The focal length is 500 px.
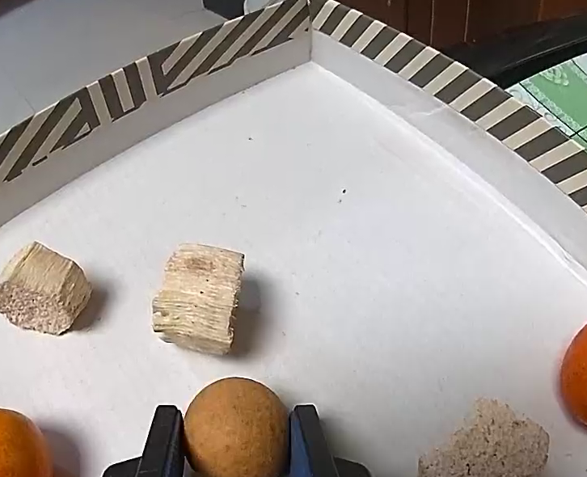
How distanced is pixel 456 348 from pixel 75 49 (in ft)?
7.916

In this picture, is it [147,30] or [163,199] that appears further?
[147,30]

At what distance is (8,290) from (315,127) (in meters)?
0.130

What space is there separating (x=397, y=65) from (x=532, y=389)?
12.8 centimetres

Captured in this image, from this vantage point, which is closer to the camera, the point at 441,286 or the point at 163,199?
the point at 441,286

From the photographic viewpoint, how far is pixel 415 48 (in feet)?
0.580

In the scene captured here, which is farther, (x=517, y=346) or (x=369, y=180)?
(x=369, y=180)

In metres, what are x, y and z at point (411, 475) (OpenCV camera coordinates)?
(0.032, 0.060, 0.116)

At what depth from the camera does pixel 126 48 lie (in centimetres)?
200.3

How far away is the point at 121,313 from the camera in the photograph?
147 millimetres

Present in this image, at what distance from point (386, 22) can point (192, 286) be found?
4.630 ft

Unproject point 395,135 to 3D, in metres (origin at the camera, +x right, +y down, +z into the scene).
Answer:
(0.041, -0.042, 0.195)

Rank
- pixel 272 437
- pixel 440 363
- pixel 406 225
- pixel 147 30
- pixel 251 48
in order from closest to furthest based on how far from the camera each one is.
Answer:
pixel 272 437, pixel 440 363, pixel 406 225, pixel 251 48, pixel 147 30

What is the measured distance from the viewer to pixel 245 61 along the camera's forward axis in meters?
0.202

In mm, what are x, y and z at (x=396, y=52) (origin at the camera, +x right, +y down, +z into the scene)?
(42, -73, 185)

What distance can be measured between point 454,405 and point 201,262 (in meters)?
0.079

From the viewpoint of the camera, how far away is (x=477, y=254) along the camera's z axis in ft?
0.522

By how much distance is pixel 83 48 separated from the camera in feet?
6.832

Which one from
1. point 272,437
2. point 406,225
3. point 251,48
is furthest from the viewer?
point 251,48

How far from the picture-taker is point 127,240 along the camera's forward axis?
164 millimetres

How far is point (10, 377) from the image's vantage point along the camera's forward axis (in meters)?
0.132

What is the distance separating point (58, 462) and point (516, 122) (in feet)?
0.589

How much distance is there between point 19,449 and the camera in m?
0.095
